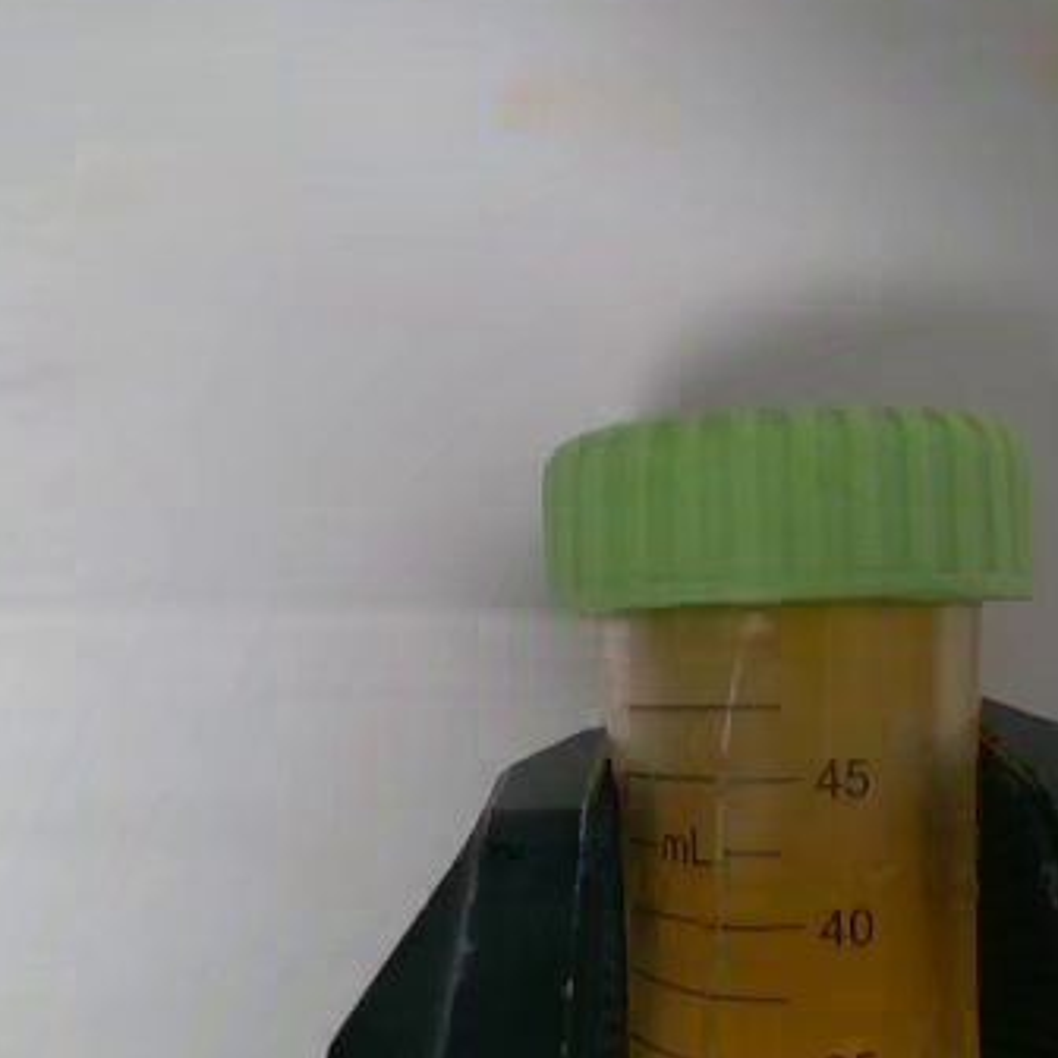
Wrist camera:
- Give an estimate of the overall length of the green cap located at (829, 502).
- About 3.3 centimeters.
